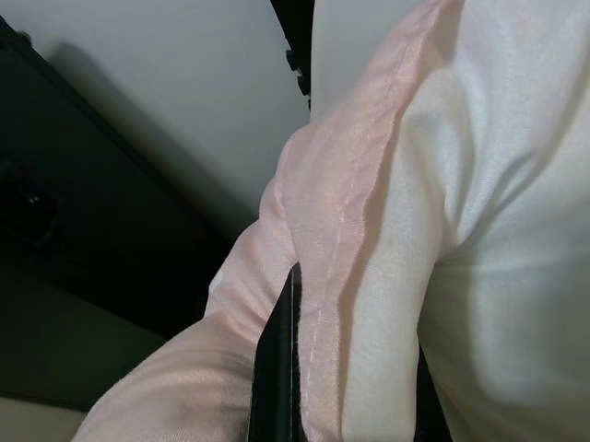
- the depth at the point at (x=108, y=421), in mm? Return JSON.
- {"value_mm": 94}
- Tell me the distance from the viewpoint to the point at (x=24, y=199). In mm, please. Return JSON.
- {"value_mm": 527}
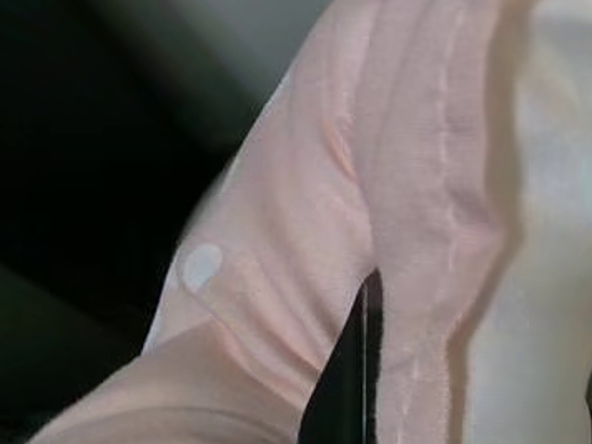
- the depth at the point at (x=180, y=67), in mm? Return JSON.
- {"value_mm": 1057}
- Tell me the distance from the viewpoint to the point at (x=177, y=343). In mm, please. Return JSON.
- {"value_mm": 132}
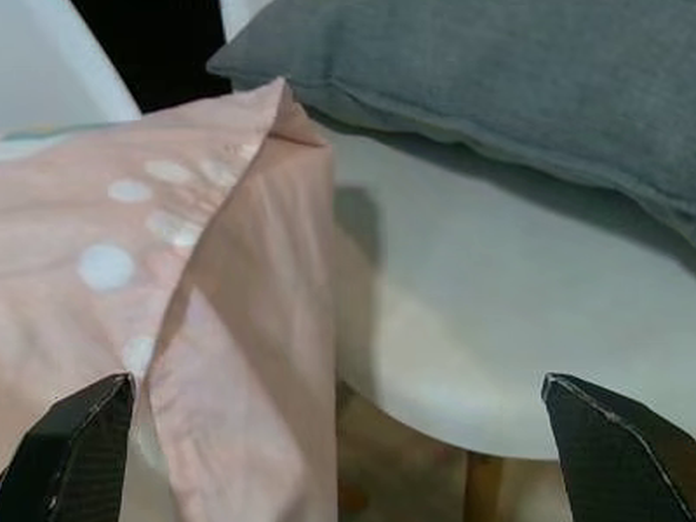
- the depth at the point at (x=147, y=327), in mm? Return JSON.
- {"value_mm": 161}
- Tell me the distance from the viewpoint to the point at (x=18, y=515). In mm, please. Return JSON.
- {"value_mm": 72}
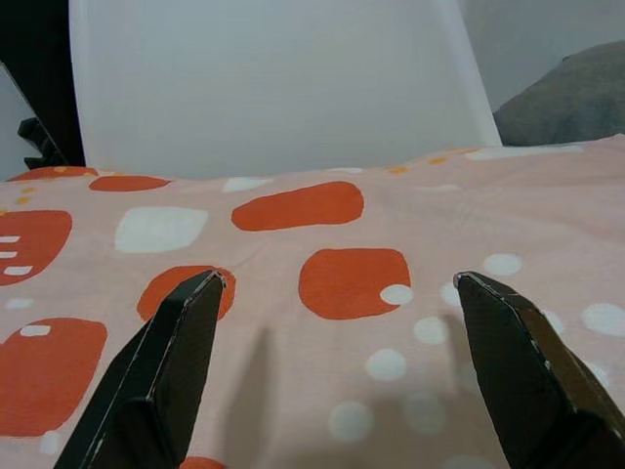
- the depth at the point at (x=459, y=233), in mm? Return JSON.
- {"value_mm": 183}
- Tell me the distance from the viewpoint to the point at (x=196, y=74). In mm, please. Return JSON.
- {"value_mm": 365}
